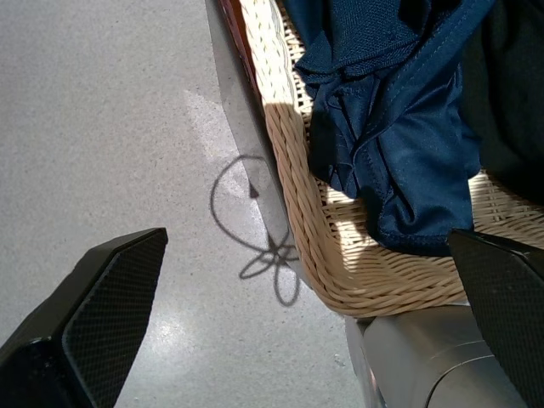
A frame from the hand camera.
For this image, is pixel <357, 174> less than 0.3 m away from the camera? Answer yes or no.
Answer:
yes
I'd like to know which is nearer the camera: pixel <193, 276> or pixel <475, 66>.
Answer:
pixel <475, 66>
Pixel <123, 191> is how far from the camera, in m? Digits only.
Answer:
0.631
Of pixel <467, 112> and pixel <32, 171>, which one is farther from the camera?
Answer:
pixel <32, 171>
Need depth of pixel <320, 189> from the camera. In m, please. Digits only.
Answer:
0.247
